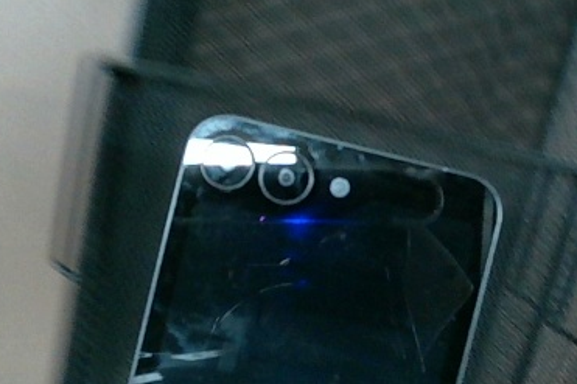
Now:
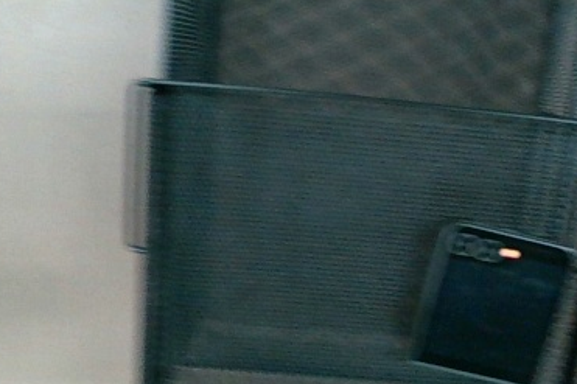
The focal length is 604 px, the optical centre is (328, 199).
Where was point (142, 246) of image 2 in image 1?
[73, 270]
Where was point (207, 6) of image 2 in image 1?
out of view
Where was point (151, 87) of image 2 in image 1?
[111, 71]
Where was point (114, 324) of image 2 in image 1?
[24, 350]
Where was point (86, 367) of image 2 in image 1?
out of view
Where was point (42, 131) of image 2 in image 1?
out of view
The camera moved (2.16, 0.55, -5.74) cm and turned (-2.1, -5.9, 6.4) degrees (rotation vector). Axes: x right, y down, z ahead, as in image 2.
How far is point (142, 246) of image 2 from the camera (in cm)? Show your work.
Match in image 1: (73, 270)
Lens distortion: small
With the camera's turn undone = (73, 270) rotated by (2.1, 5.9, -6.4) degrees = (152, 269)
Parallax in y = 269 − 246 = 23 px
Pixels from centre = 269 − 199 = 70 px
Depth = (focal length × move down − pixels from centre × move ahead) / parallax = (604 × 0.55 − 70 × (-5.74)) / 23 = (332.2 − (-401.8)) / 23 = 734 / 23 = 31.9 cm
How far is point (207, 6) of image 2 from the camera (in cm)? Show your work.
Match in image 1: out of view, so can't triangulate
Estimated depth ≈ 41.7 cm
